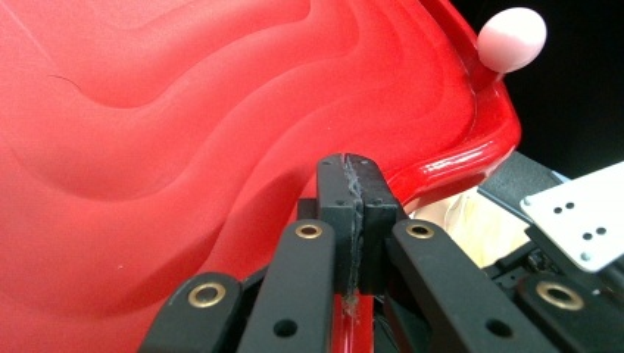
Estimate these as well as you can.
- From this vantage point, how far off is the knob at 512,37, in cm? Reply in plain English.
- Measured from the camera, the knob at 512,37 is 15.8 centimeters away.
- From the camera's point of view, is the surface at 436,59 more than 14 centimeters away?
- yes
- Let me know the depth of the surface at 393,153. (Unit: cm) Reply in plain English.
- Looking through the camera, the surface at 393,153 is about 15.5 centimeters away.
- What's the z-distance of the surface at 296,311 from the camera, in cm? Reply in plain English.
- The distance from the camera to the surface at 296,311 is 5.2 centimeters.
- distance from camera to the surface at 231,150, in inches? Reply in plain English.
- In camera coordinates, the surface at 231,150 has a depth of 5.5 inches.
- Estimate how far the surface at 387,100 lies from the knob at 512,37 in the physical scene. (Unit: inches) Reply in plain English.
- Going straight from the knob at 512,37 to the surface at 387,100 covers 2.7 inches.
